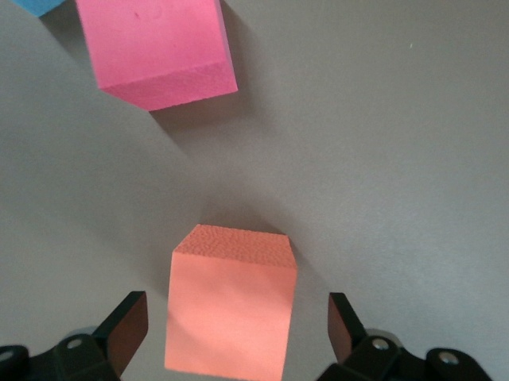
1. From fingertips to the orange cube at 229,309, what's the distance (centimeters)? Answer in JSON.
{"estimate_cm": 2.3}
